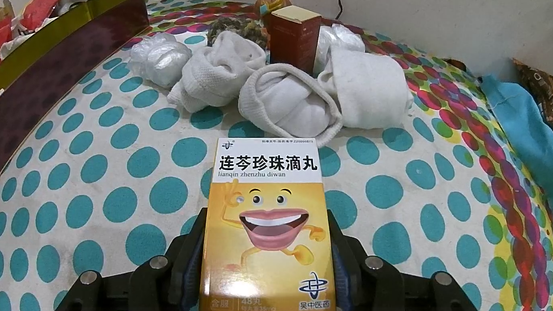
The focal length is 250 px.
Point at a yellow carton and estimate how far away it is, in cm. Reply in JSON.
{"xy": [267, 246], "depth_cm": 9.1}
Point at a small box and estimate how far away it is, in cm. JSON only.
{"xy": [294, 27], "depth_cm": 15.8}
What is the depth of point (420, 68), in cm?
24.5
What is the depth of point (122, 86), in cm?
20.2
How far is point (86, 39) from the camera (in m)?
0.199
